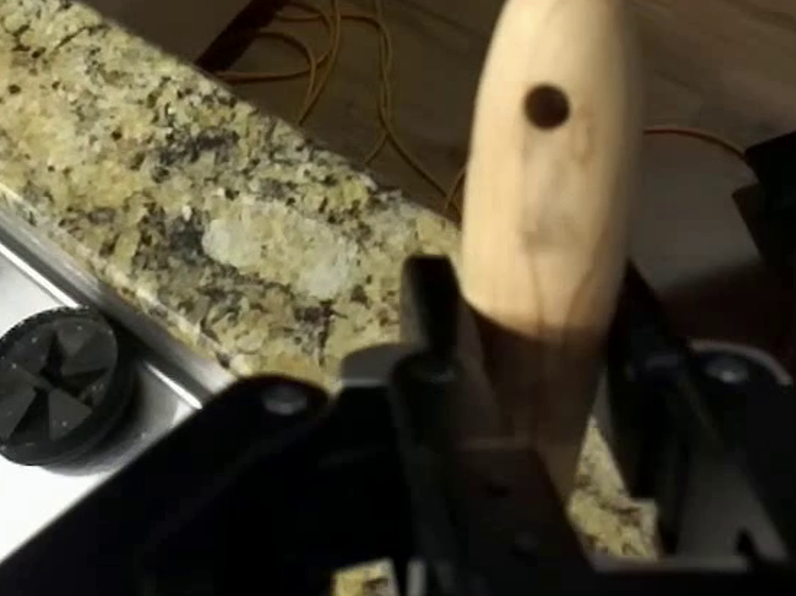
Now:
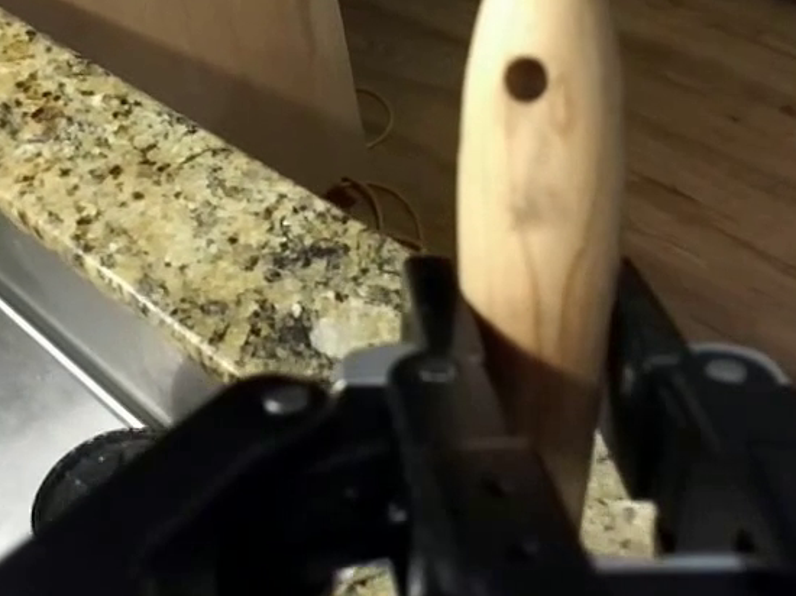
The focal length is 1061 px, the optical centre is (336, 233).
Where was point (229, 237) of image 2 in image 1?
[112, 133]
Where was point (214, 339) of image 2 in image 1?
[105, 251]
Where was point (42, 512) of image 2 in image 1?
out of view
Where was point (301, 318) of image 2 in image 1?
[192, 222]
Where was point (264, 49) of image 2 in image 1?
out of view
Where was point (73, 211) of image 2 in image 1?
out of view
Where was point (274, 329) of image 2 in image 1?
[164, 236]
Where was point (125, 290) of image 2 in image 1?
[10, 199]
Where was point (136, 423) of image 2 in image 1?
[69, 301]
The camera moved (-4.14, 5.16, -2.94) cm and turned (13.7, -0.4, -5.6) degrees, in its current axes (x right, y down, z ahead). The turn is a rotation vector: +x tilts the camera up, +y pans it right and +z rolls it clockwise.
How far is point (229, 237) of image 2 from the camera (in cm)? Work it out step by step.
In image 1: (112, 133)
Lens distortion: small
Without the rotation = (112, 133) rotated by (-13.7, 0.4, 5.6) degrees = (117, 366)
Disparity in y = 366 - 237 = 129 px
Pixels from centre = 366 - 233 = 133 px
Depth = (focal length × move down - pixels from centre × move ahead) / disparity = (1061 × 5.16 - 133 × (-2.94)) / 129 = (5474.76 - (-391.02)) / 129 = 5865.78 / 129 = 45.5 cm
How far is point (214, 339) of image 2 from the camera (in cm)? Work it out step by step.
In image 1: (105, 251)
Lens distortion: small
Without the rotation = (105, 251) rotated by (-13.7, 0.4, 5.6) degrees = (92, 487)
Disparity in y = 487 - 339 = 148 px
Pixels from centre = 487 - 233 = 254 px
Depth = (focal length × move down - pixels from centre × move ahead) / disparity = (1061 × 5.16 - 254 × (-2.94)) / 148 = (5474.76 - (-746.76)) / 148 = 6221.52 / 148 = 42.0 cm
